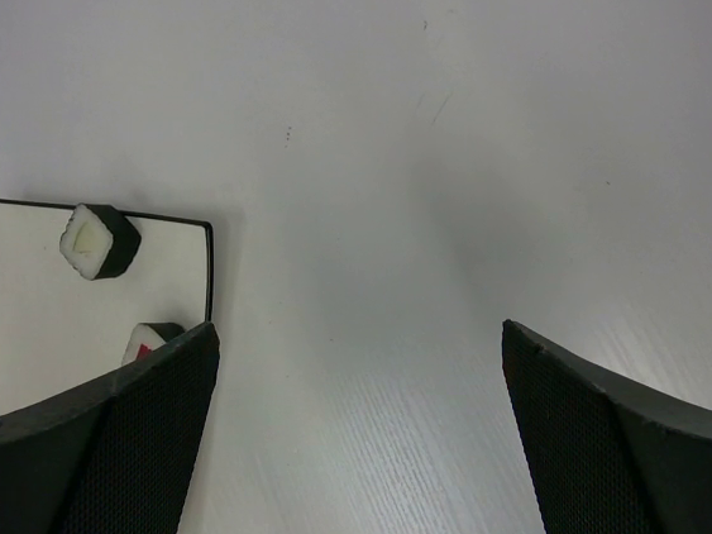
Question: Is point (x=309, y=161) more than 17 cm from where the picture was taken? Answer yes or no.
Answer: Yes

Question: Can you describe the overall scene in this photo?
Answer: A pale, lightly scuffed surface fills most of the view, with a white, dark-rimmed plate or tray at the left holding dark-wrapped pieces of sushi. Two black, textured gripper fingers reach in from the bottom corners, and the left one partly hides one of the pieces.

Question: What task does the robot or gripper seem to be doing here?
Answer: Handling sushi pieces

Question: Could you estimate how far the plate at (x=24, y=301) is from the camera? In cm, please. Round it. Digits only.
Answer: 37

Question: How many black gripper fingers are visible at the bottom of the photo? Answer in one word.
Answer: Two

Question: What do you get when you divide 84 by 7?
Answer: Dividing 84 by 7 gives 12.

